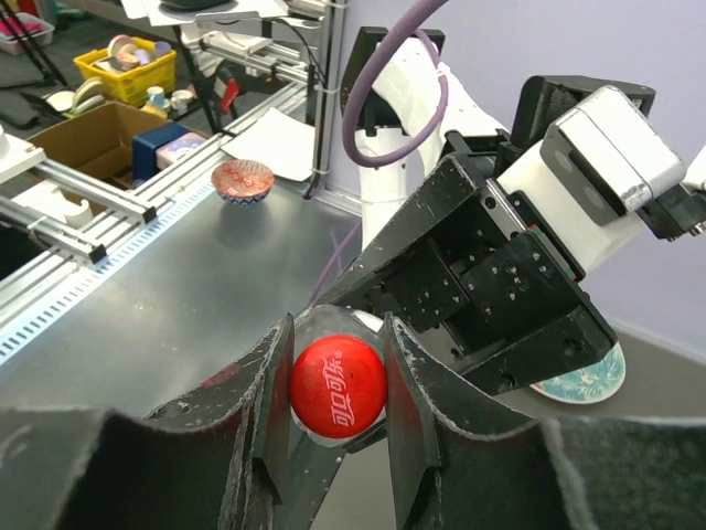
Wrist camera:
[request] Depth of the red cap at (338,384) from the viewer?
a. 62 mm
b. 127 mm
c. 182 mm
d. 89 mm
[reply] d. 89 mm
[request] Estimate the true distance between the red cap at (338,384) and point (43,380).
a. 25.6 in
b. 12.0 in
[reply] a. 25.6 in
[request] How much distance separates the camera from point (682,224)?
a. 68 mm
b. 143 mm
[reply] b. 143 mm
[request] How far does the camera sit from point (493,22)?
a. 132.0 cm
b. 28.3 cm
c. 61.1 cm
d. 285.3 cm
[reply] c. 61.1 cm
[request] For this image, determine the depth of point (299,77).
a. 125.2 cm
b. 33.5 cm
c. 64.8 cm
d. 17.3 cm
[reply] a. 125.2 cm
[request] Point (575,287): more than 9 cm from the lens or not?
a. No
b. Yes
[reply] b. Yes
